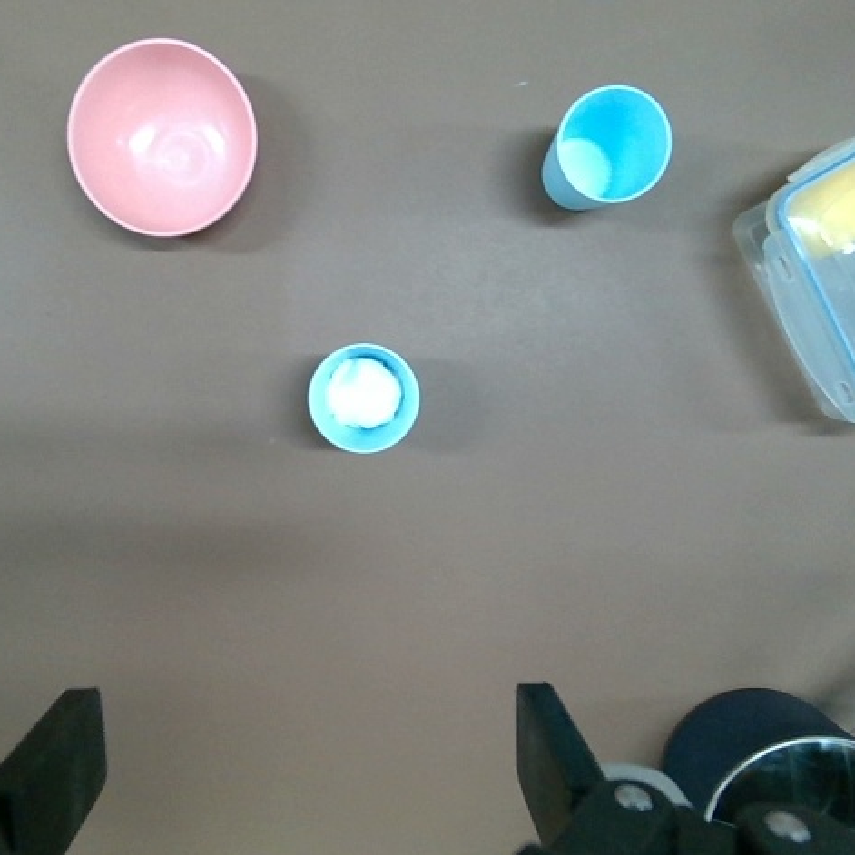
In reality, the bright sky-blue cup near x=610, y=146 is 8.1 cm wide.
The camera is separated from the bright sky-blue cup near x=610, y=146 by 52.6 cm.
